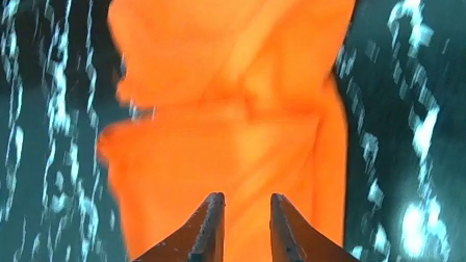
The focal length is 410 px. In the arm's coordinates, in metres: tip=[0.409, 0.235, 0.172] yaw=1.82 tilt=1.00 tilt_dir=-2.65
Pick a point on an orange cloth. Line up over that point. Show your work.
Orange cloth: pixel (230, 11)
Going straight down, the gripper lands at: (321, 194)
Gap right in the image: about -0.059 m
Gap up in the image: about 0.136 m
Image right, in the arm's axes = (cos(yaw), sin(yaw)) = (cos(1.82), sin(1.82)) = (-0.247, 0.969)
Image up, in the arm's axes = (-sin(yaw), cos(yaw)) = (-0.969, -0.247)
Move = gap right * image right + gap up * image up = -0.059 * (-0.247, 0.969) + 0.136 * (-0.969, -0.247) = (-0.117, -0.091) m
Target = tip + move = (0.409, 0.235) + (-0.117, -0.091) = (0.292, 0.144) m
Length of the move = sqrt((-0.117)^2 + (-0.091)^2) = 0.148 m
Lined up already (within 0.02 m)? 0.148 >= 0.02, so no
